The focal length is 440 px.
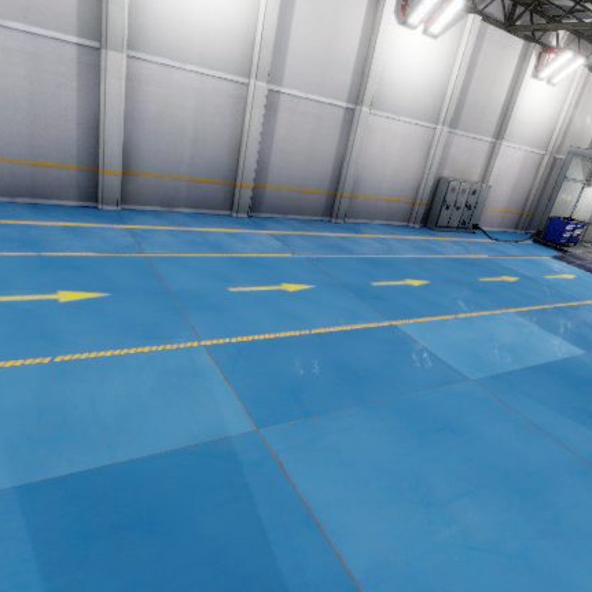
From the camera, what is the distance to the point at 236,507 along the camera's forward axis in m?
4.27

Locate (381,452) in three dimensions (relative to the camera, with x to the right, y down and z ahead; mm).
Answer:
(1047, 1903, 5335)

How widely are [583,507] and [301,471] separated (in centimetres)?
337

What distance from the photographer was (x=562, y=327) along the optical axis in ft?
34.8

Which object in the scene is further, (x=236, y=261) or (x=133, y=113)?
(x=133, y=113)

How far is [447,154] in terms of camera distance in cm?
1806

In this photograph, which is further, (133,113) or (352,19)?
(352,19)

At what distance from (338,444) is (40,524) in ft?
10.1

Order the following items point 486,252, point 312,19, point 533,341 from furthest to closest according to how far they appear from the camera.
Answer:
point 486,252, point 312,19, point 533,341

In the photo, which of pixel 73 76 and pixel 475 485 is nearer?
pixel 475 485

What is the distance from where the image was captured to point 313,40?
527 inches

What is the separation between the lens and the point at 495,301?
11.5 metres

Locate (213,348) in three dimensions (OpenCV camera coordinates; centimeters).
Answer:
(-125, 80, 683)

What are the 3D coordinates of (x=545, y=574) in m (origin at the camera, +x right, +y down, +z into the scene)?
(2.41, 2.68, 4.17)

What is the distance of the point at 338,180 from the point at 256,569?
46.0 ft

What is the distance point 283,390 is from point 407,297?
17.6 feet

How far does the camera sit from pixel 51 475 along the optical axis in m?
4.25

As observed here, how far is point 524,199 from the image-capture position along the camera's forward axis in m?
22.0

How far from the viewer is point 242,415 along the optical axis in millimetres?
5512

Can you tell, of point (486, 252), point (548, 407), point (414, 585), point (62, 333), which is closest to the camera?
point (414, 585)

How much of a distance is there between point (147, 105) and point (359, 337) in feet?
28.9

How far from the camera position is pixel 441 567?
4.05m

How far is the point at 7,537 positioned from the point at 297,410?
3209 millimetres
